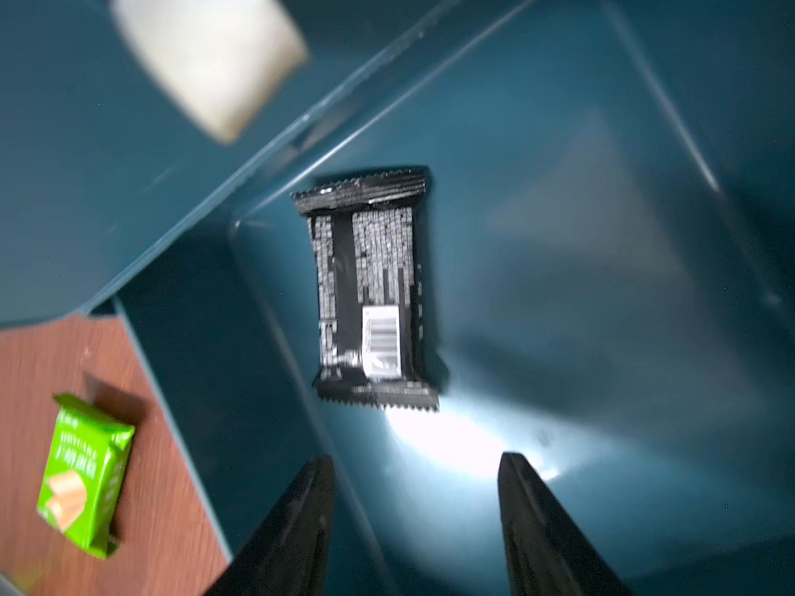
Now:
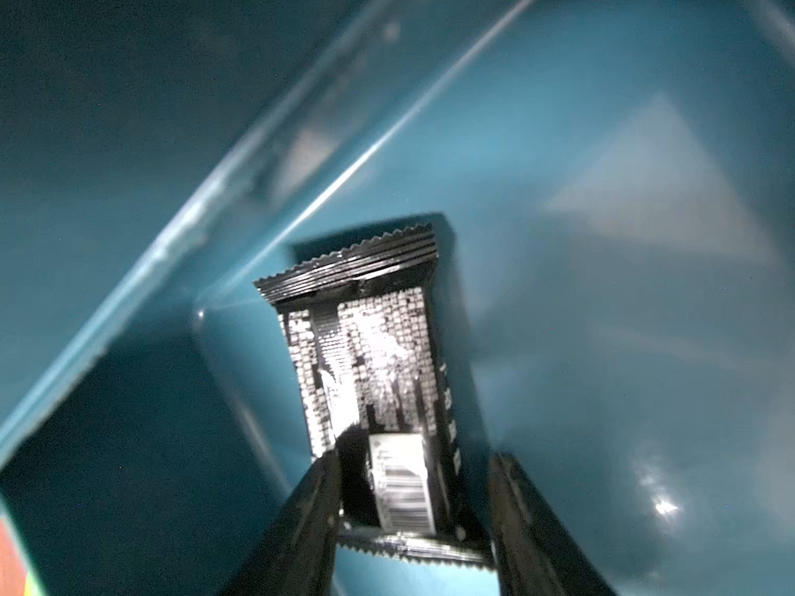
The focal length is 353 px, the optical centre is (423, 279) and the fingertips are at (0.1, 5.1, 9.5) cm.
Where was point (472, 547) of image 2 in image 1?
[426, 388]
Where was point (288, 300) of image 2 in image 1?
[315, 210]
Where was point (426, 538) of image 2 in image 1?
[393, 382]
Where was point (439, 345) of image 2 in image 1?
[418, 252]
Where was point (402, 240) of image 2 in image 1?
[401, 178]
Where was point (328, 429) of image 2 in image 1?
[333, 302]
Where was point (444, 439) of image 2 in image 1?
[414, 313]
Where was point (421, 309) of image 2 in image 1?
[410, 222]
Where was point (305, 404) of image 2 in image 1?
[319, 282]
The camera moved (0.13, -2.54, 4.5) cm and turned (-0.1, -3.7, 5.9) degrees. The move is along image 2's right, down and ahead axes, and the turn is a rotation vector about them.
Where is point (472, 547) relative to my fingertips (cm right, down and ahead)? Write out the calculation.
In image 1: (426, 388)
Lens distortion: small
With the camera's turn undone = (426, 388) rotated by (0.1, 3.7, -5.9) degrees = (460, 386)
Disparity in y = 386 - 547 = -161 px
Pixels from centre = 386 - 279 = 107 px
Depth = (focal length * move down - pixels from centre * move ahead) / disparity = (353 * (-2.54) - 107 * 4.5) / (-161) = (-896.62 - 481.5) / (-161) = -1378.12 / (-161) = 8.6 cm
Right of the camera ≈ 1.2 cm
Down from the camera ≈ 6.1 cm
Offset = (right, down, depth) - fingertips = (1.2, 6.1, 8.6) - (0.1, 5.1, 9.5) = (1.1, 1.0, -0.9) cm
Between the fingers? yes
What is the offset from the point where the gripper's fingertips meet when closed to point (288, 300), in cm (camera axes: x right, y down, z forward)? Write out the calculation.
In image 1: (315, 210)
Lens distortion: small, but non-square pixels can throw off triangulation
Estimated depth ≈ 10.1 cm
Right of the camera = (x - centre x) * depth / focal length = (288 - 423) * 10.1 / 353 = -3.9 cm
Down from the camera = (y - centre y) * depth / focal length = (300 - 279) * 10.1 / 353 = 0.6 cm
Offset = (right, down, depth) - fingertips = (-3.9, 0.6, 10.1) - (0.1, 5.1, 9.5) = (-4.0, -4.5, 0.6) cm
Between the fingers? no
